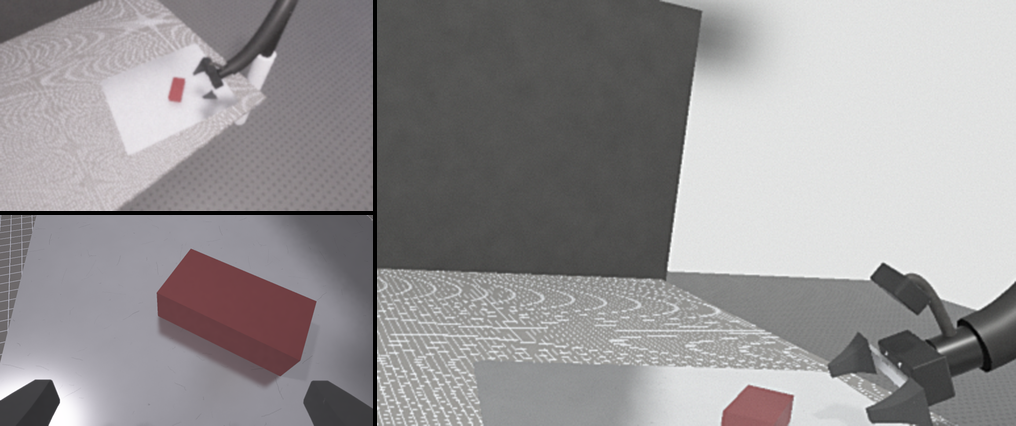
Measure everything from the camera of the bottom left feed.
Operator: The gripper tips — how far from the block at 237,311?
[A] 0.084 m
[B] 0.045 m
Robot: A
